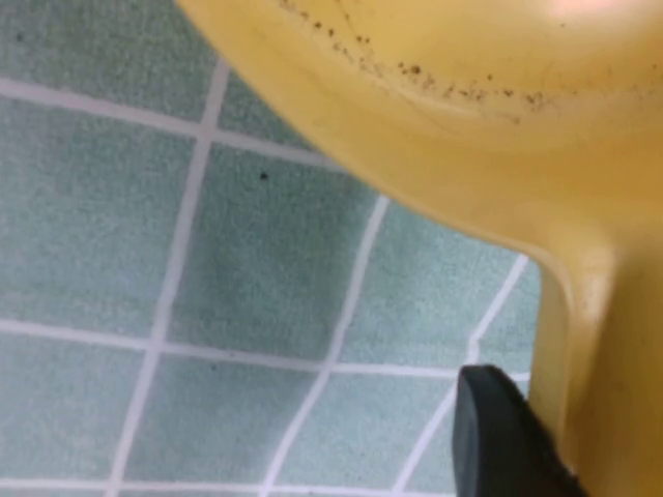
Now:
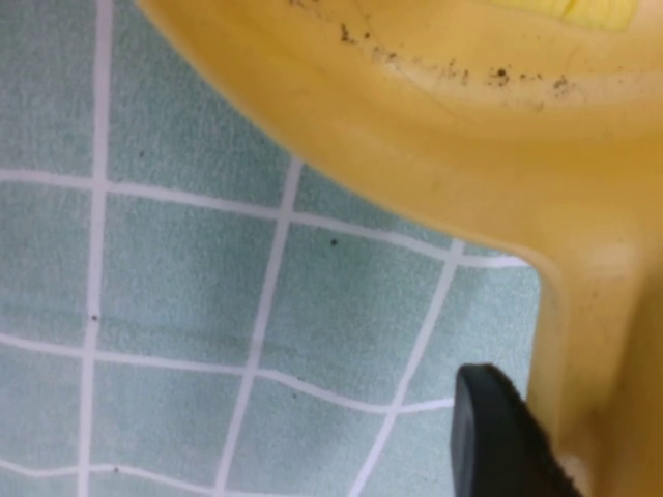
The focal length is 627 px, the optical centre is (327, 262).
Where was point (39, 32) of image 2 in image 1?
out of view
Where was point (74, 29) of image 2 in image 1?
out of view
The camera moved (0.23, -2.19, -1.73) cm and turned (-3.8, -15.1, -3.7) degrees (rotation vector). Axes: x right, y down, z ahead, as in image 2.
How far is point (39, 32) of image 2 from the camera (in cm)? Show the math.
Match in image 1: out of view, so can't triangulate
Estimated depth ~ 13.5 cm
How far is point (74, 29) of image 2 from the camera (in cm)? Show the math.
Match in image 1: out of view, so can't triangulate
Estimated depth ~ 13.5 cm
